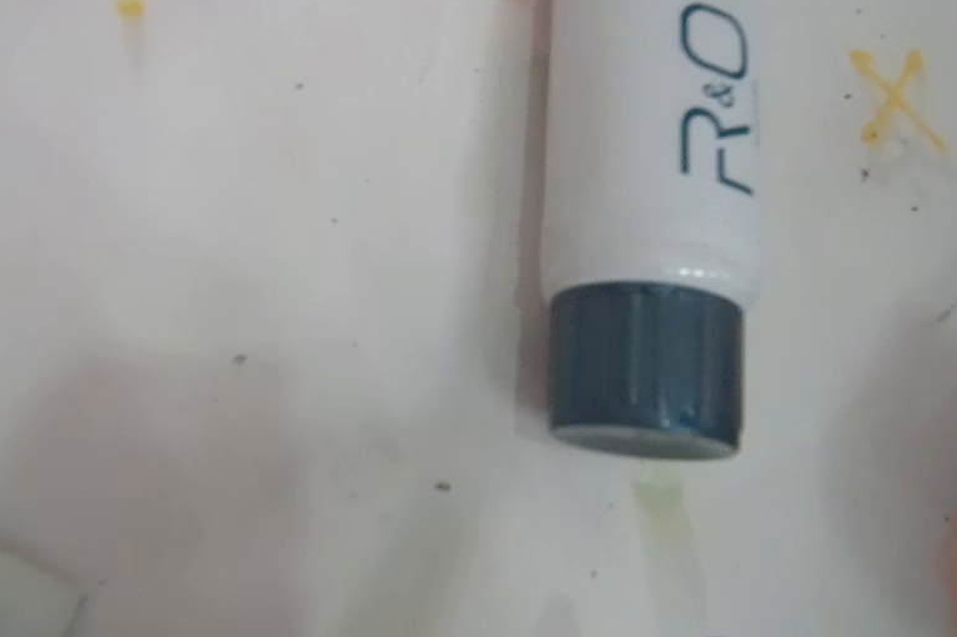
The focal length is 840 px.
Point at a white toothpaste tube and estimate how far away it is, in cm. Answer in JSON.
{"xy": [654, 181], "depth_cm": 12.9}
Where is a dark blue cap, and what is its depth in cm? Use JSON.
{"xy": [645, 344], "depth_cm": 12.3}
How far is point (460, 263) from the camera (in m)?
0.136
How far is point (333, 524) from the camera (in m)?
0.123
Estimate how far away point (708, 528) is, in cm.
14.0
